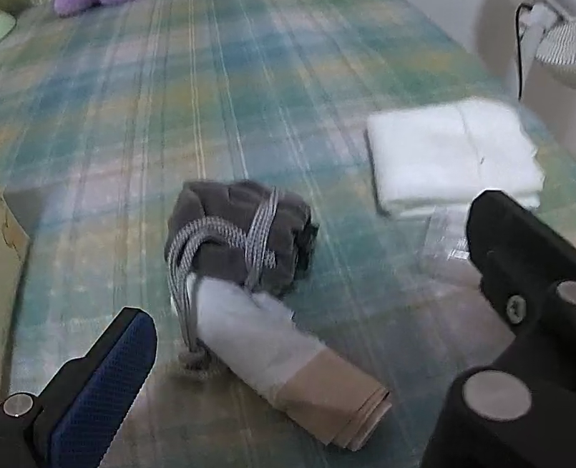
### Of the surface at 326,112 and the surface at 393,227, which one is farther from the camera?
It's the surface at 326,112.

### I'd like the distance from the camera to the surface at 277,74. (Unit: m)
About 0.318 m.

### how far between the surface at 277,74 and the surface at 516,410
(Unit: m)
Estimated: 0.312 m.

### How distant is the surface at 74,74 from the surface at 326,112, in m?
It comes to 0.241 m.

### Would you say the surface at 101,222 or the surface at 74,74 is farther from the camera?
The surface at 74,74, it's more distant.

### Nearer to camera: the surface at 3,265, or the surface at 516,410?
Going with the surface at 516,410.

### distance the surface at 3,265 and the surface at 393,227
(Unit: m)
They're about 0.195 m apart.

